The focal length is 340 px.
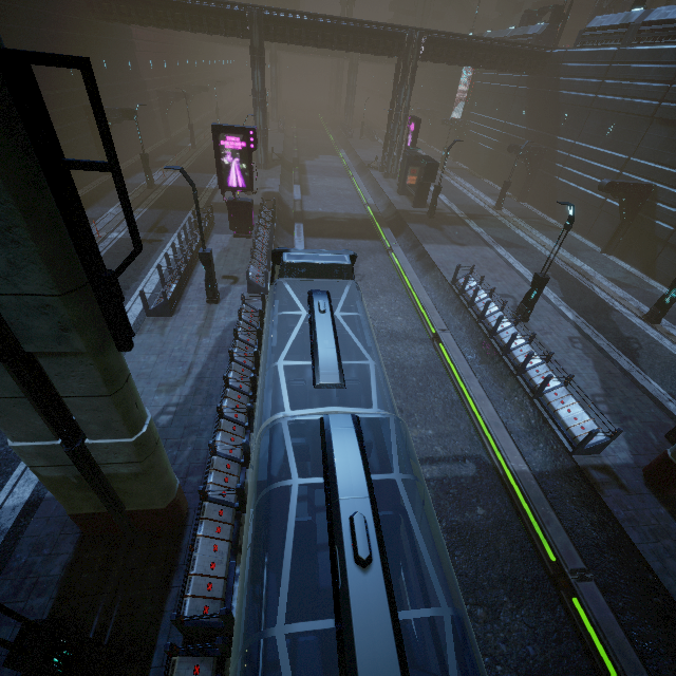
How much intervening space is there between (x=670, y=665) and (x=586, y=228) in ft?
93.9

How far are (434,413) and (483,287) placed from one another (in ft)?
31.2

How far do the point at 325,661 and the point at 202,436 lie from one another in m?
7.11

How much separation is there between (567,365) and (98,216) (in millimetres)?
28007

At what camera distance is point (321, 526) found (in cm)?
561

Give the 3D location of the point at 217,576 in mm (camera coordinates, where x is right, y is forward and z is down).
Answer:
(-2545, 7113, 5013)

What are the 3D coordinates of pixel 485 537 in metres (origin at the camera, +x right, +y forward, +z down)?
(4.23, 9.70, 5.72)

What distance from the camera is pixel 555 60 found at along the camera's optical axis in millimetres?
30516

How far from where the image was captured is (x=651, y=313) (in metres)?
17.8

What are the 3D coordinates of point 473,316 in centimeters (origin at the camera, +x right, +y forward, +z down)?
(671, 1670, -107)

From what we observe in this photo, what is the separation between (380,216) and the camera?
28.2 metres

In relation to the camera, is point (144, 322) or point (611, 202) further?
point (611, 202)

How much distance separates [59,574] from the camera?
726 cm

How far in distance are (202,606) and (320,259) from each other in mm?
8338

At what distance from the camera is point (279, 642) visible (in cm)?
313

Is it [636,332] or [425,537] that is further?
[636,332]

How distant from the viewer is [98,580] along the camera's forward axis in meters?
7.23

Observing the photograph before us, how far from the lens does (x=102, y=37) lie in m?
28.3

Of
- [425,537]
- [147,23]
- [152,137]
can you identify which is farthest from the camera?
[152,137]

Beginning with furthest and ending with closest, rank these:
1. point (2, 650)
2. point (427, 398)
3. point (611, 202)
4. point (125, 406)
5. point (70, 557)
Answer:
1. point (611, 202)
2. point (427, 398)
3. point (70, 557)
4. point (2, 650)
5. point (125, 406)

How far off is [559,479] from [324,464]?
33.2ft

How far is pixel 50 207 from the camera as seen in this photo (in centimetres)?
361
